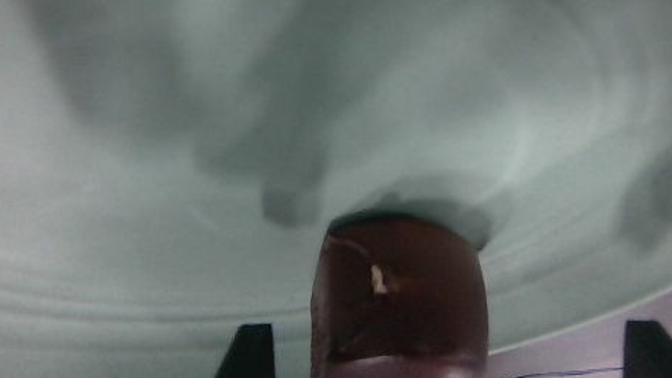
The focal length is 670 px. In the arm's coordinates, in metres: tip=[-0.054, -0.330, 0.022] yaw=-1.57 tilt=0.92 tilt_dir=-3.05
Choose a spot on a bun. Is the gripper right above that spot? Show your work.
Bun: pixel (397, 315)
Spot straight below the gripper: (445, 346)
Error right in the picture ≈ -0.011 m
Error up in the picture ≈ 0.026 m
Picture right, in the arm's axes = (cos(yaw), sin(yaw)) = (cos(-1.57), sin(-1.57)) = (0.001, -1.000)
Picture up, in the arm's axes = (-sin(yaw), cos(yaw)) = (1.000, 0.001)
Move = error right × picture right + error up × picture up = -0.011 × (0.001, -1.000) + 0.026 × (1.000, 0.001) = (0.026, 0.011) m
New position = tip + move = (-0.054, -0.330) + (0.026, 0.011) = (-0.028, -0.319) m
Length of the move = √(0.026² + 0.011²) = 0.028 m
Lined up (within 0.02 m)? 0.028 ≥ 0.02, so no
